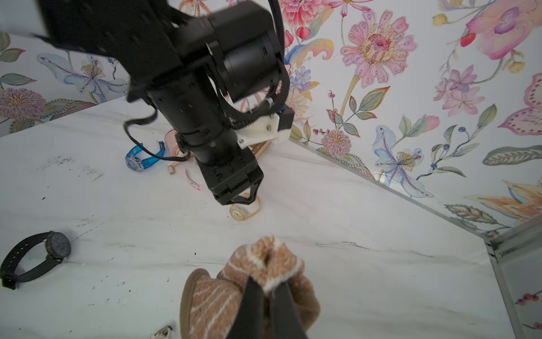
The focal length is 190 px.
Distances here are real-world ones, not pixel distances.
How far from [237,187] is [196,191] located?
244 millimetres

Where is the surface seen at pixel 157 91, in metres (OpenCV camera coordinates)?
(-0.079, -0.048, 0.139)

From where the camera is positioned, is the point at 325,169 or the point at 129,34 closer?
the point at 129,34

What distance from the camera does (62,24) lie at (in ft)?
0.314

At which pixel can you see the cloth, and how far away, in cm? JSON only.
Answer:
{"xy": [263, 261], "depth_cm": 8.5}

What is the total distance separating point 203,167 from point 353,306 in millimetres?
338

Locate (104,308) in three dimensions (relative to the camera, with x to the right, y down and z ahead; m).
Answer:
(-0.233, 0.197, 0.275)

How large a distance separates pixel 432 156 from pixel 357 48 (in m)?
0.327

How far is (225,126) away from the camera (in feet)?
0.654

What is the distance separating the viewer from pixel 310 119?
0.615 m

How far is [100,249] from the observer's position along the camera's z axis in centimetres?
32.7

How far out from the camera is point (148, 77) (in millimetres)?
126

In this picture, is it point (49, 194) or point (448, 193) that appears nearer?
point (49, 194)

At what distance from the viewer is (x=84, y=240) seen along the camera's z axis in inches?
13.07

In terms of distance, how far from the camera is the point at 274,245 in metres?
0.090

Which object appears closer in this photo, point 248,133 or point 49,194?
point 248,133

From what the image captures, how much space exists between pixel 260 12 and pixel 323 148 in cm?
53.3

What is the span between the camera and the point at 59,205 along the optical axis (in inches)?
14.47
